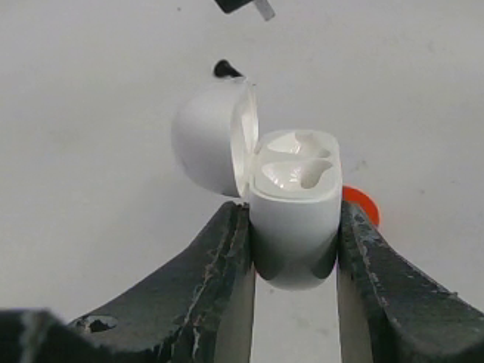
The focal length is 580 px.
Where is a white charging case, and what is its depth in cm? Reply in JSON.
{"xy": [284, 171], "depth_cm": 12.7}
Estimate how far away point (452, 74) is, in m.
0.56
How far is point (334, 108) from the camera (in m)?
0.50
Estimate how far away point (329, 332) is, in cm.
32.8
